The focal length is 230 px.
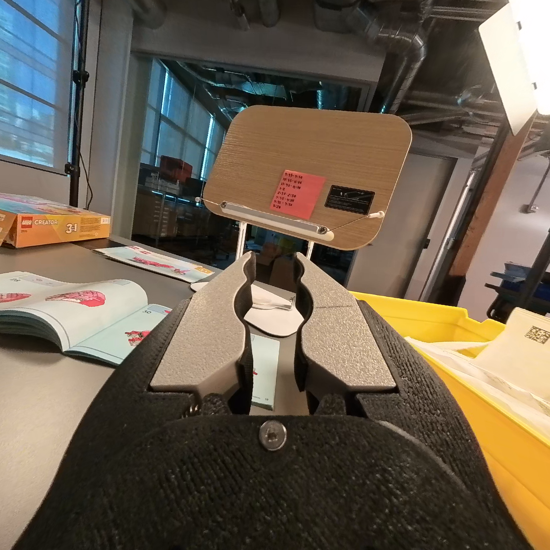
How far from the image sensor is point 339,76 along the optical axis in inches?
93.65

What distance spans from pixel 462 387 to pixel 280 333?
24.3 centimetres

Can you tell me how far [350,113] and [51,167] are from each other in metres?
3.686

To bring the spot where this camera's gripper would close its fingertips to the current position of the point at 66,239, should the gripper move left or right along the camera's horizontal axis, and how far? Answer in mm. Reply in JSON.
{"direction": "left", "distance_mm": 454}

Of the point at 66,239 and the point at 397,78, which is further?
the point at 397,78

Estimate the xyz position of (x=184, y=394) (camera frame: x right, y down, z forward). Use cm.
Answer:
(-2.4, 3.2, 6.2)

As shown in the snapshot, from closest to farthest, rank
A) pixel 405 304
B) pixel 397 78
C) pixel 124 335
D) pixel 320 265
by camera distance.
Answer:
pixel 124 335, pixel 405 304, pixel 397 78, pixel 320 265

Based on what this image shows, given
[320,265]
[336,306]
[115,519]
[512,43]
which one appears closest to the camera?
[115,519]

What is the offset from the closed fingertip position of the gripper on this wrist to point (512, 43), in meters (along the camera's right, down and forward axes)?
(0.454, -0.430, 0.289)

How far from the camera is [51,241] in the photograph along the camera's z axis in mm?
466

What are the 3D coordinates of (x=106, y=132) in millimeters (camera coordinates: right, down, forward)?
(-2119, -1801, 2910)

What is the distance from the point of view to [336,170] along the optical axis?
389 millimetres

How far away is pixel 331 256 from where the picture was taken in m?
4.493

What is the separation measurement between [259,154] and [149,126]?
14.699ft

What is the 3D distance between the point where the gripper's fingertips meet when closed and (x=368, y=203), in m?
0.274

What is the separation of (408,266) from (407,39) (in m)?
2.804

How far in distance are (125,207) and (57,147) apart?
0.906 m

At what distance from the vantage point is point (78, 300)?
24.4 centimetres

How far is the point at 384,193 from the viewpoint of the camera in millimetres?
358

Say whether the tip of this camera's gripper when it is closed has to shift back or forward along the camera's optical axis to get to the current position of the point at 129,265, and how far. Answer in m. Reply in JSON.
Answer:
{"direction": "forward", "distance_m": 0.327}

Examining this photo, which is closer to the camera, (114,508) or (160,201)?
(114,508)

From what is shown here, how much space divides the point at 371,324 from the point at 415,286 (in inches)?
169.28

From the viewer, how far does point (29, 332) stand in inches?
8.15

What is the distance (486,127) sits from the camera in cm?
298.7

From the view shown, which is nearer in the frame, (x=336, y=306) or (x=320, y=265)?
(x=336, y=306)

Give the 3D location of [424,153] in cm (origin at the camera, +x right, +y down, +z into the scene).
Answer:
(222.7, -180.9, 343.3)

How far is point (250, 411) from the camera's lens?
200 millimetres
